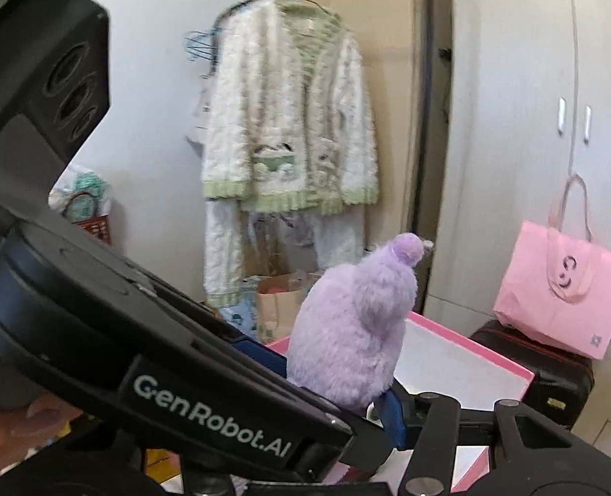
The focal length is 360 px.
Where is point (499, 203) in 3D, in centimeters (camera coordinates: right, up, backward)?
(51.8, 13.5, -87.9)

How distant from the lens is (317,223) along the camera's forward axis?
1.28m

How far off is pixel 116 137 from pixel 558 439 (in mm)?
1493

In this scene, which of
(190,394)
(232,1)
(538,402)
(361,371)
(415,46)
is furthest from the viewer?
(232,1)

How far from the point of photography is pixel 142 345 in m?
0.06

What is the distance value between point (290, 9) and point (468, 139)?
2.055ft

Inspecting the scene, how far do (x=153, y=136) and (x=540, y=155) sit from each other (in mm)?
1347

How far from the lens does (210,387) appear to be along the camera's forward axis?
62 mm

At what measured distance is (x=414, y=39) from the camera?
1.03 meters

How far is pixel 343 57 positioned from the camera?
1030 mm

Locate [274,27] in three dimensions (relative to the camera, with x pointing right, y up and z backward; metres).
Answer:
(-0.089, 0.622, -0.879)

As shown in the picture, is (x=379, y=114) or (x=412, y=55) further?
(x=379, y=114)

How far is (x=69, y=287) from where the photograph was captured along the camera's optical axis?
50 mm

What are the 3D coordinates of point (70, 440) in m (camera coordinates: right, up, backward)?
(-0.055, -0.041, -0.062)

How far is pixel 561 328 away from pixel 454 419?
0.83 m

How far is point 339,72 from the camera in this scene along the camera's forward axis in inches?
40.87

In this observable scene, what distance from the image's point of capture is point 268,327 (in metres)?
1.19

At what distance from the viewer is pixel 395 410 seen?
0.343 feet

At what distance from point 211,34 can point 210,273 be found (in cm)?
87.2

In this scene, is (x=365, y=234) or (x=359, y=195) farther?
(x=365, y=234)

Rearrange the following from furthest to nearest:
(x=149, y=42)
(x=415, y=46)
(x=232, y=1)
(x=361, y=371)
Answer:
1. (x=232, y=1)
2. (x=149, y=42)
3. (x=415, y=46)
4. (x=361, y=371)

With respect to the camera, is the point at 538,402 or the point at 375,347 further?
the point at 538,402

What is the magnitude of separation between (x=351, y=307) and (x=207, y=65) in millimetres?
1558
